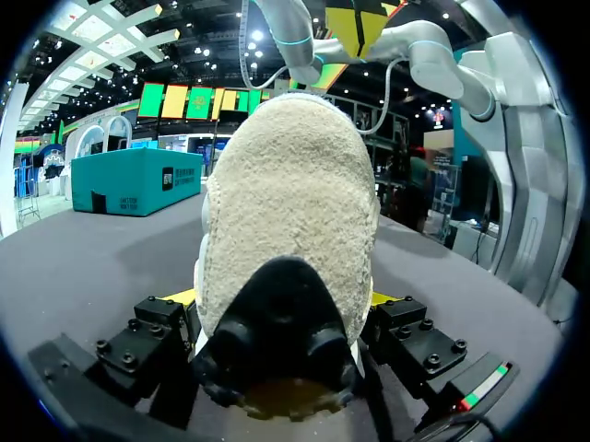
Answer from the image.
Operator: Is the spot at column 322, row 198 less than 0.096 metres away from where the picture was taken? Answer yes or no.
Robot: yes
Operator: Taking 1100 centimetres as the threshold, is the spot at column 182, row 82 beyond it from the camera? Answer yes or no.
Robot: no
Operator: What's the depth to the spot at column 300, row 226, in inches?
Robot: Estimated at 2.8 inches.
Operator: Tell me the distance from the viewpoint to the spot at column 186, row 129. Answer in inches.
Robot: That's 185.1 inches.
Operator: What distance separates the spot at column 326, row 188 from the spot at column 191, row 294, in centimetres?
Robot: It's about 8.8 centimetres.
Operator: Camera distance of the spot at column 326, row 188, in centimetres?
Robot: The camera is 7.4 centimetres from the spot at column 326, row 188.
